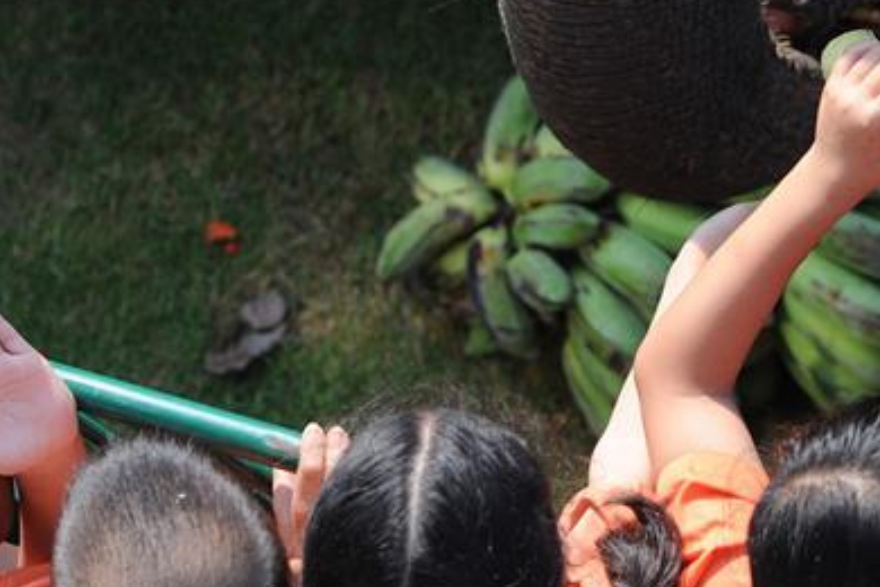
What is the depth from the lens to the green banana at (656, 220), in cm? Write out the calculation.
Opposite edges: (620, 194), (688, 237)
Actual span across the view ~ 12.7 cm
Apparent span = sqrt((688 - 620)**2 + (237 - 194)**2) = 80 px
Focal length ~ 2400 px
Distance = focal length * actual span / apparent span = 2400 * 12.7 / 80 = 381.0 cm
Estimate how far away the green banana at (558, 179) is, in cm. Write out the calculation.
Opposite edges: (505, 194), (609, 184)
Actual span across the view ~ 16.6 cm
Apparent span = sqrt((609 - 505)**2 + (194 - 184)**2) = 104 px
Distance = focal length * actual span / apparent span = 2400 * 16.6 / 104 = 383.1 cm
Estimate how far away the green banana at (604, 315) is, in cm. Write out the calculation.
Opposite edges: (572, 276), (644, 333)
Actual span across the view ~ 14.2 cm
Apparent span = sqrt((644 - 572)**2 + (333 - 276)**2) = 92 px
Distance = focal length * actual span / apparent span = 2400 * 14.2 / 92 = 370.4 cm
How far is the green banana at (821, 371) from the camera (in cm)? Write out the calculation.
Opposite edges: (780, 322), (858, 400)
Actual span across the view ~ 17.2 cm
Apparent span = sqrt((858 - 780)**2 + (400 - 322)**2) = 110 px
Distance = focal length * actual span / apparent span = 2400 * 17.2 / 110 = 375.3 cm
